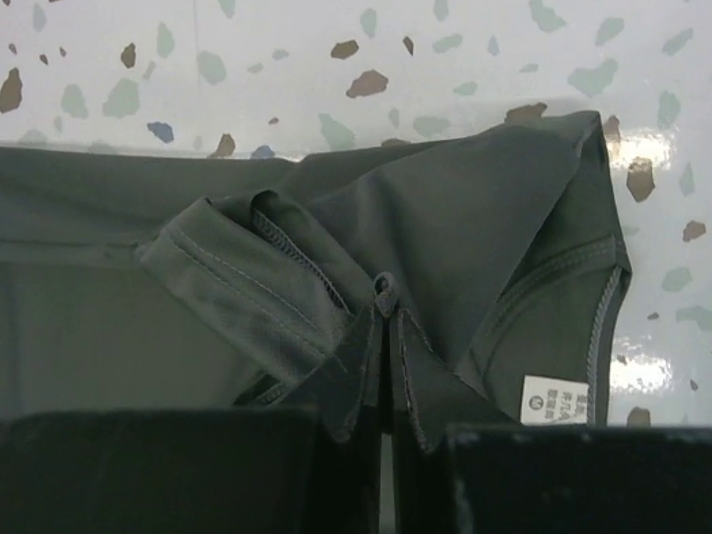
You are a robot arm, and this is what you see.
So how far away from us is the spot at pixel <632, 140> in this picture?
9.3in.

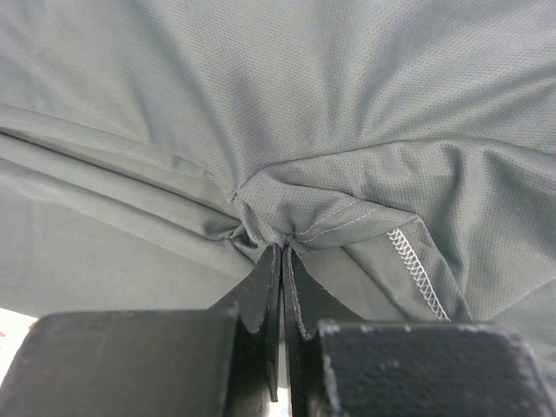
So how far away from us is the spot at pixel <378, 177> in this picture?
6.0in.

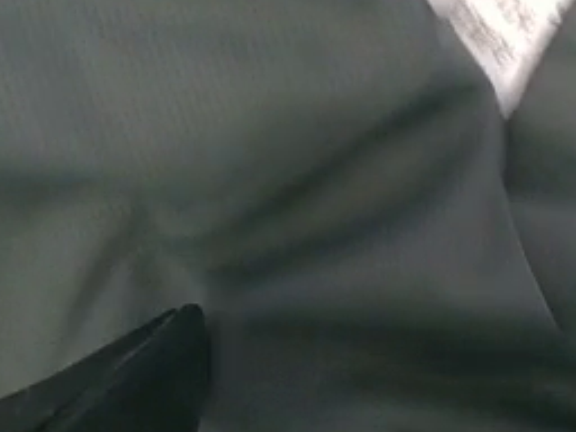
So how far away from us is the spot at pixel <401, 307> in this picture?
5.9in.

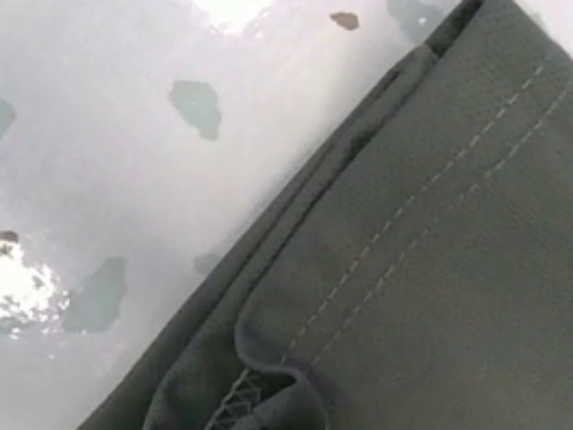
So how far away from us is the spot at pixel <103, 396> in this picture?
6.6in.

